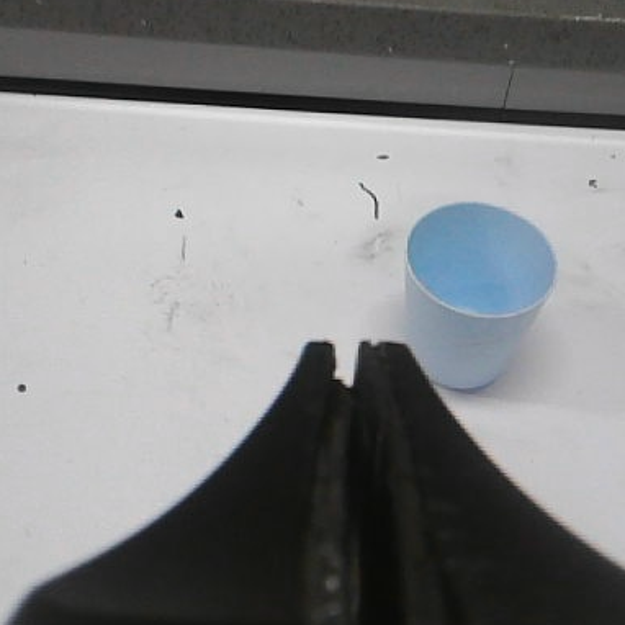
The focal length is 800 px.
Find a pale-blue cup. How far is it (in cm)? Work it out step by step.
Pixel: (481, 262)
Endpoints: (481, 203), (481, 385)
Apparent size = 385 − 203 = 182 px
Real size ≈ 9.7 cm
Depth = focal length × real size / apparent size = 800 × 9.7 / 182 = 42.6 cm
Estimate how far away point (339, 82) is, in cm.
58.7
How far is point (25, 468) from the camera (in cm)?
39.4
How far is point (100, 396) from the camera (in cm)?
42.3
